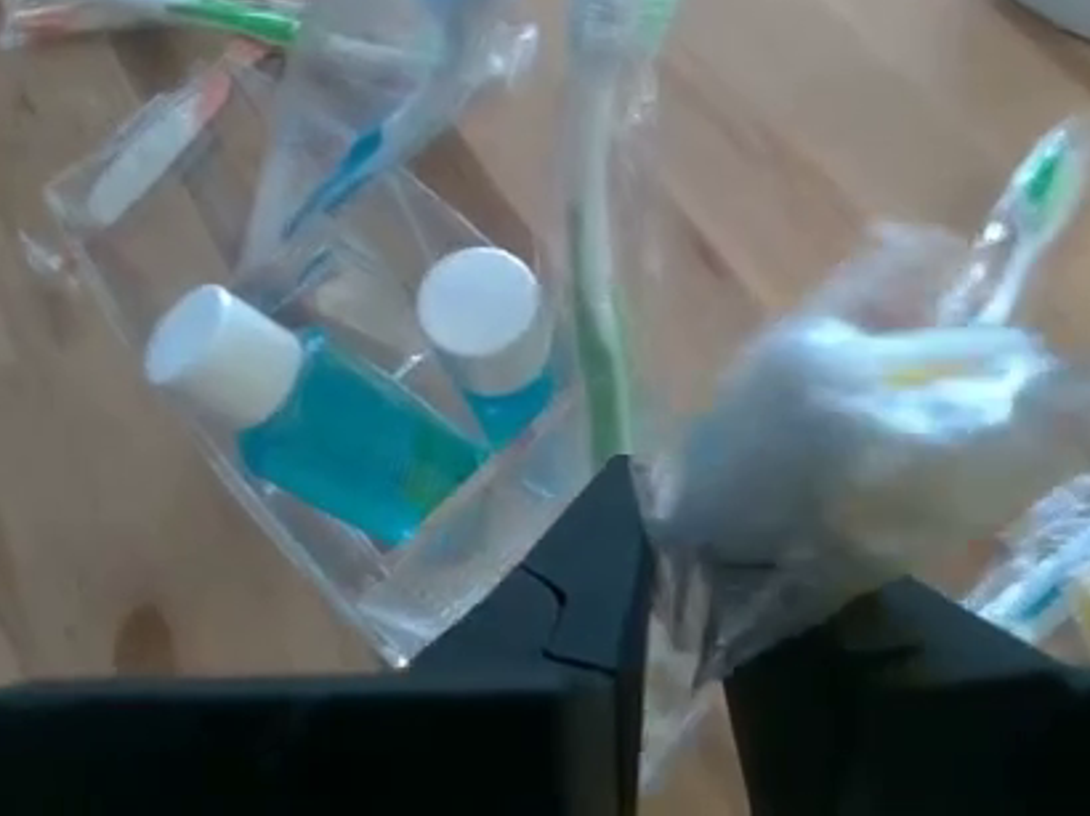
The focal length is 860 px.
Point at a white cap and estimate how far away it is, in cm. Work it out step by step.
Pixel: (221, 360)
Endpoints: (161, 322), (288, 389)
Apparent size = √((288 - 161)² + (389 - 322)²) = 144 px
Real size ≈ 2.7 cm
Depth = focal length · real size / apparent size = 860 · 2.7 / 144 = 16.1 cm
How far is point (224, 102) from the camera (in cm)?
29.1
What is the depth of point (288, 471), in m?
0.170
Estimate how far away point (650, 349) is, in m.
0.245
